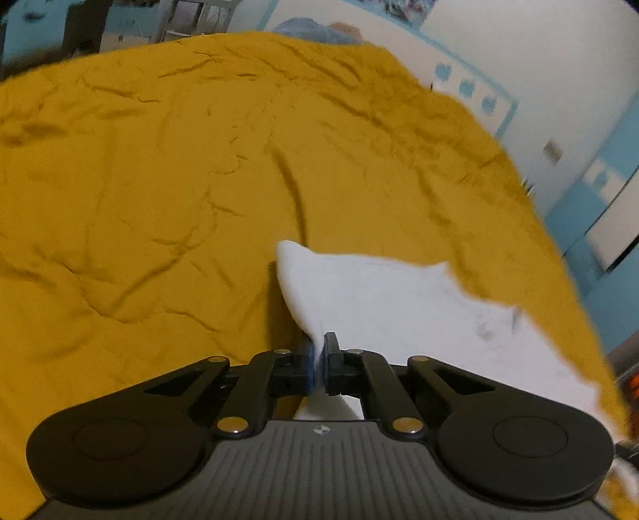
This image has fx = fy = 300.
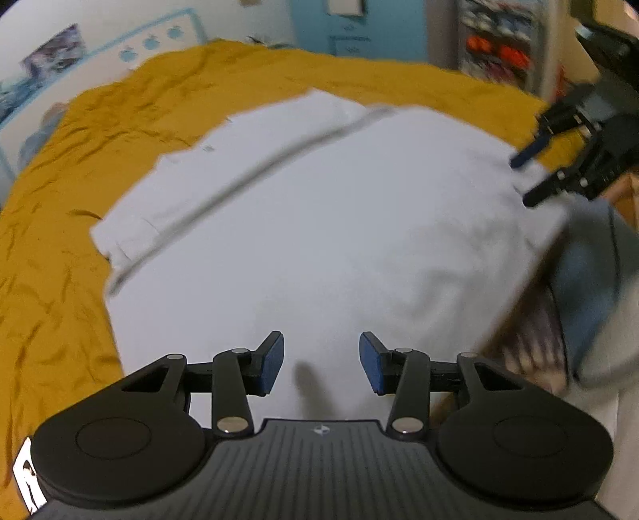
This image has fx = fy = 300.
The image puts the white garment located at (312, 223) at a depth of 25.1 centimeters.
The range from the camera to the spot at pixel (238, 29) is 159.1 centimeters.
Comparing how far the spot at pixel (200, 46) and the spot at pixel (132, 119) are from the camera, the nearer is the spot at pixel (132, 119).
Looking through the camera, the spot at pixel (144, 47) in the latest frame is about 124.6 centimeters away.
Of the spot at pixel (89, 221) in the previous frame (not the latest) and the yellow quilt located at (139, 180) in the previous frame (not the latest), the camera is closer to the spot at pixel (89, 221) in the previous frame (not the latest).
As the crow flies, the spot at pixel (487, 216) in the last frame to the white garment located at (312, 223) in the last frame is 15.3 centimeters.
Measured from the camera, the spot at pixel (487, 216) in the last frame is 22.4 centimeters away.
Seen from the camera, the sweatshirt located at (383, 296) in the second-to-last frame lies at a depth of 26.7 centimeters.
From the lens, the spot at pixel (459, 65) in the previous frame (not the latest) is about 131.5 centimeters away.
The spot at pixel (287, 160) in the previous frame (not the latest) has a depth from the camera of 38.5 centimeters.
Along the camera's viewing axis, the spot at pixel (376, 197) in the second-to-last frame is 43.1 centimeters out.
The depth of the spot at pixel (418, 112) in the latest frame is 34.9 centimeters.
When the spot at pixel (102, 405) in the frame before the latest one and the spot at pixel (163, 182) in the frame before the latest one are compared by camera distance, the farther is the spot at pixel (163, 182) in the frame before the latest one.
